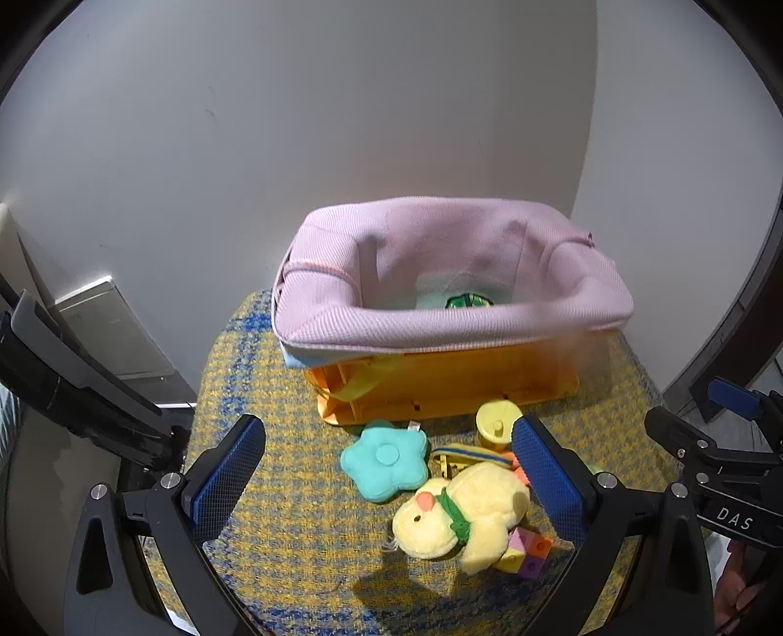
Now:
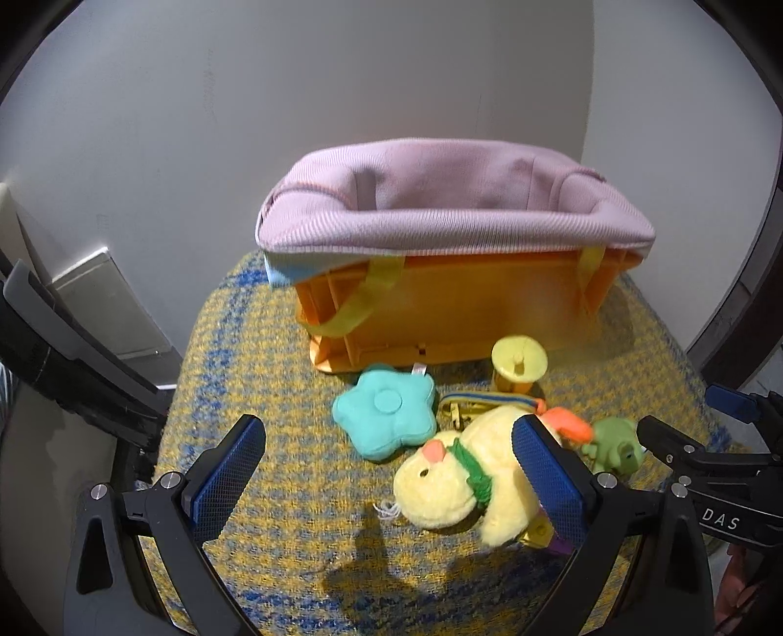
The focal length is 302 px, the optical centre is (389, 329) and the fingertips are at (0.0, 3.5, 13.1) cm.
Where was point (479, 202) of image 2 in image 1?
[473, 261]
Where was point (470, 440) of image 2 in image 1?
[454, 492]
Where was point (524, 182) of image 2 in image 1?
[517, 243]
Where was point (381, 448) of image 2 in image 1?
[382, 494]
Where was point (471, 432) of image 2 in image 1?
[456, 484]
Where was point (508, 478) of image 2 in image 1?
[484, 524]
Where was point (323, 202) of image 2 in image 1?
[330, 286]
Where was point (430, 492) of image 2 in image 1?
[422, 534]
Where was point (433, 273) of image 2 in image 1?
[428, 358]
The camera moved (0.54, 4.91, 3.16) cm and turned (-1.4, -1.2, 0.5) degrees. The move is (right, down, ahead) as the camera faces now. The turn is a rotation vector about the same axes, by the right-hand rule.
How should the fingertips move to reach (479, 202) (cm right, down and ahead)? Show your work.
Same point in image 1: (473, 261)
Lens distortion: too large to triangulate
Depth ≈ 28.5 cm
Right of the camera ≈ 9.4 cm
Down from the camera ≈ -13.2 cm
Offset = (right, down, depth) − fingertips = (9.4, -13.2, 28.5) − (0.0, 3.5, 13.1) = (9.4, -16.7, 15.4) cm
If I closed now, would that point be between the fingertips? no
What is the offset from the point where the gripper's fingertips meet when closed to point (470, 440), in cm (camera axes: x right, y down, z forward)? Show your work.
Same point in image 1: (454, 492)
Lens distortion: too large to triangulate
Depth ≈ 16.3 cm
Right of the camera ≈ 4.7 cm
Down from the camera ≈ 6.5 cm
Offset = (right, down, depth) − fingertips = (4.7, 6.5, 16.3) − (0.0, 3.5, 13.1) = (4.7, 3.0, 3.2) cm
If I closed now, would that point be between the fingertips? no
